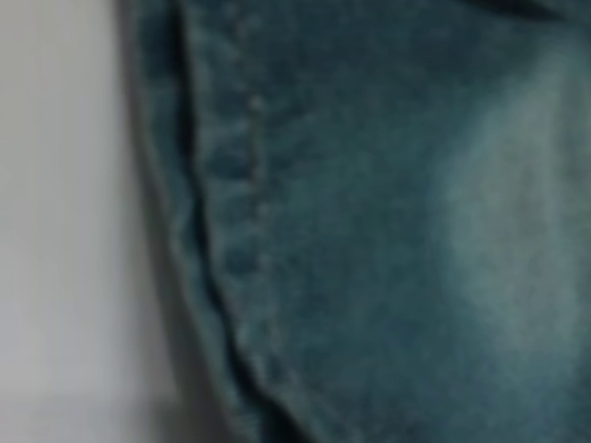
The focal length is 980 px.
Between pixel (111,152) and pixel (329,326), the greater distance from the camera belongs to pixel (329,326).
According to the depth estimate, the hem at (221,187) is 18 cm from the camera.
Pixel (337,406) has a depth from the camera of 20 cm.
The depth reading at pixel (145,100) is 17 cm.
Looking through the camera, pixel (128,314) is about 17 cm away.
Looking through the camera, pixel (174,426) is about 17 cm away.
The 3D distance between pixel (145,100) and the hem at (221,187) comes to 2 cm.
